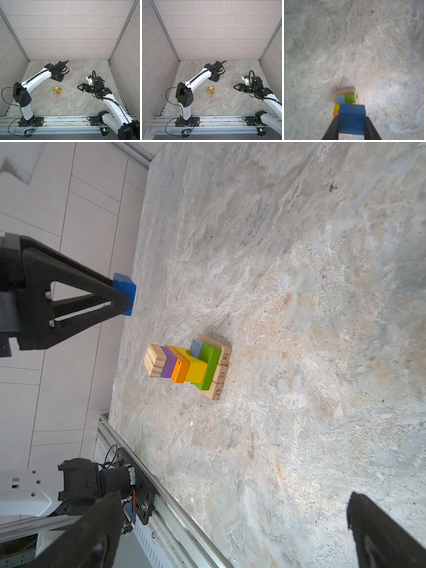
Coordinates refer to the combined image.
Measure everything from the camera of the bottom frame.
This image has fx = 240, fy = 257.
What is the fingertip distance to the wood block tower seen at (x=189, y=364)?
approx. 23.9 centimetres

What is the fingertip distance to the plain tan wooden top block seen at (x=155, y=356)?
approx. 23.5 centimetres

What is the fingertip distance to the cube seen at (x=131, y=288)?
approx. 20.9 centimetres

